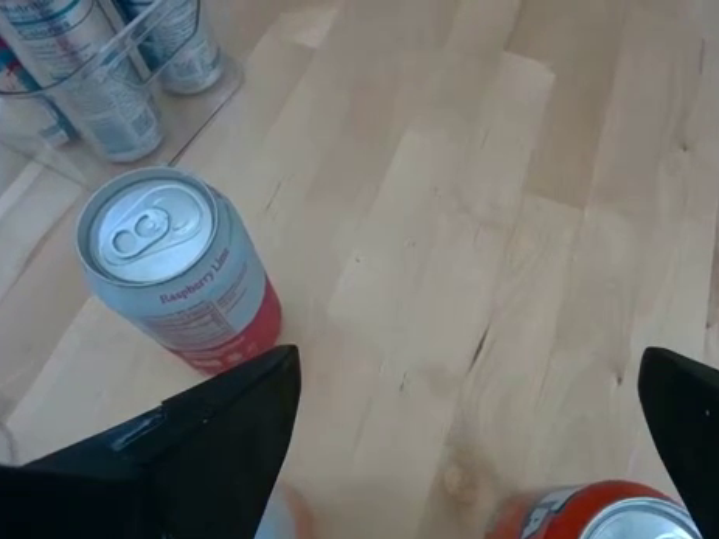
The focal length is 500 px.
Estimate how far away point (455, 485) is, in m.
0.282
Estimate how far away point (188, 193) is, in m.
0.210
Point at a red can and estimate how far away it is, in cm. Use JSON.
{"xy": [607, 527], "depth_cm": 16.6}
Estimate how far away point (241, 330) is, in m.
0.249
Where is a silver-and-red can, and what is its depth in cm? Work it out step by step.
Position in the image: (173, 280)
Edge pixels: (105, 304), (249, 237)
Apparent span = sqrt((249 - 105)**2 + (304 - 237)**2) = 159 px
Actual span ~ 6.3 cm
Distance from the camera = focal length * actual span / apparent span = 500 * 6.3 / 159 = 19.8 cm
